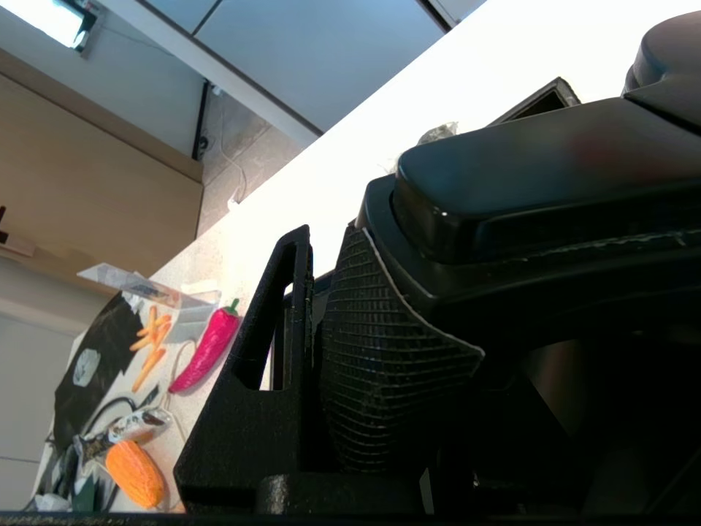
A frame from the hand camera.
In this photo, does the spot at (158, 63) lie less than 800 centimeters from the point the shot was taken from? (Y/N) Y.
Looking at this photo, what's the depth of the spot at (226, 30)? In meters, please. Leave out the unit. 1.678
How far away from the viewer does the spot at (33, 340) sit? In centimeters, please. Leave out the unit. 185.6
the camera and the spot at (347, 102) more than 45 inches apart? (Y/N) Y.
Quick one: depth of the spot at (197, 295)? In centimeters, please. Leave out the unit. 67.9
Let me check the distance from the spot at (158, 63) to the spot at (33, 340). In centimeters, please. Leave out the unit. 258.9
